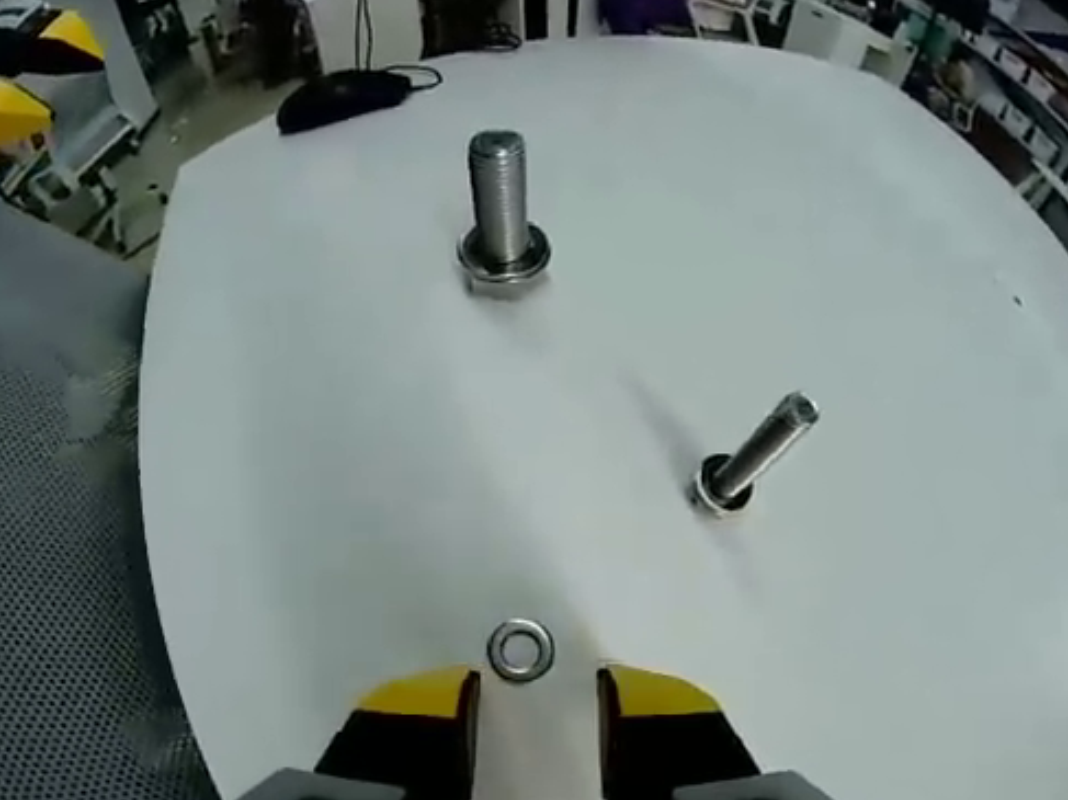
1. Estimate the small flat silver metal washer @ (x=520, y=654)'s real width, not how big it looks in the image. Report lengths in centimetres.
About 1.9 centimetres.
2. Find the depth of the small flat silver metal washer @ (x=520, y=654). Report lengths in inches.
About 5.1 inches.
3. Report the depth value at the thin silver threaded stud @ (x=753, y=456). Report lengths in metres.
About 0.112 metres.
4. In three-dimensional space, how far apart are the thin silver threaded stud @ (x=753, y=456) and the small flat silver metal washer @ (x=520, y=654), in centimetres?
About 8.6 centimetres.
